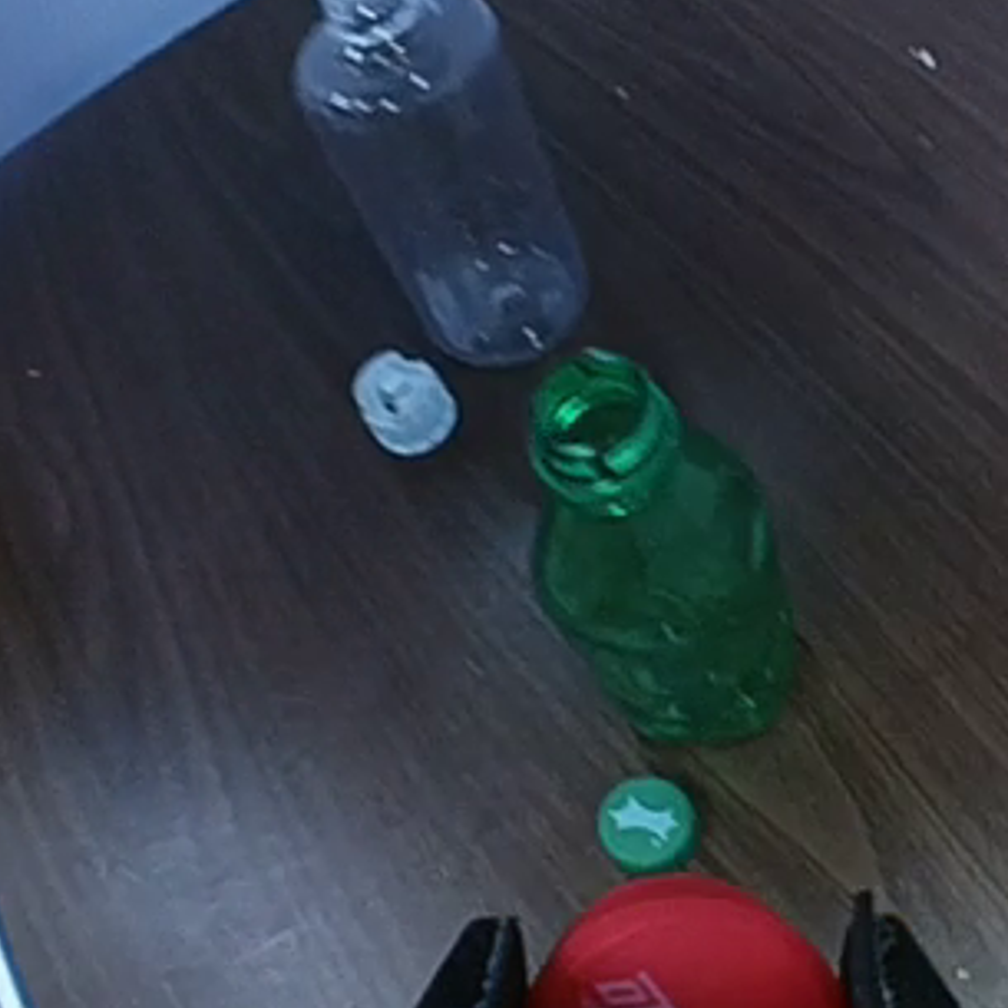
Interpolating halfway from the white cap @ (401, 398) toward the green bottle @ (659, 563), is the new point to the left or right of where you started? -> right
Suppose you skip the white cap @ (401, 398) except when it is farther from the camera than the green bottle @ (659, 563). Do you skip the white cap @ (401, 398)? -> no
Pushing a blind up over this picture from the bottom, which disappears first: the green bottle @ (659, 563) or the green cap @ (642, 821)? -> the green cap
Which way would you flick the white cap @ (401, 398), right or left from the camera's view, to widen its gap to the green cap @ (642, 821)? -> left
Reading the photo row by row from the bottom, which of the white cap @ (401, 398) or the green bottle @ (659, 563) would you reach first? -> the green bottle
